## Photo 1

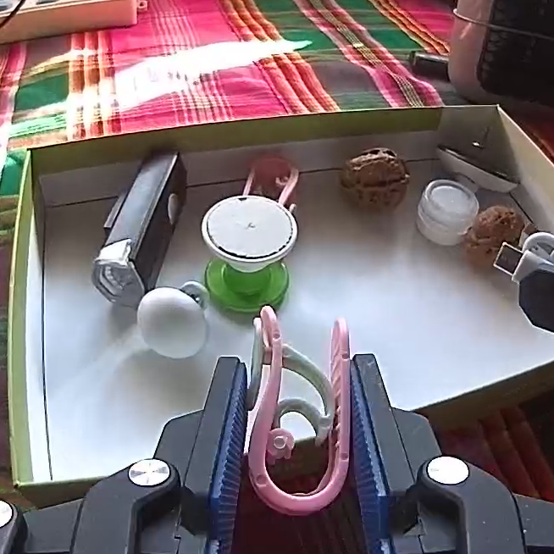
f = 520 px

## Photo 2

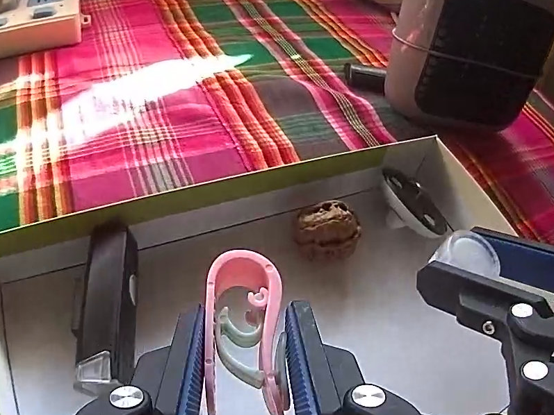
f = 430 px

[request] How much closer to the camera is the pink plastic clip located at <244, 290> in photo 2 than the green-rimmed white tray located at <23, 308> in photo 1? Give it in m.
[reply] 0.037 m
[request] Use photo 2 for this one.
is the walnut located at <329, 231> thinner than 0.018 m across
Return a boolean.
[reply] false
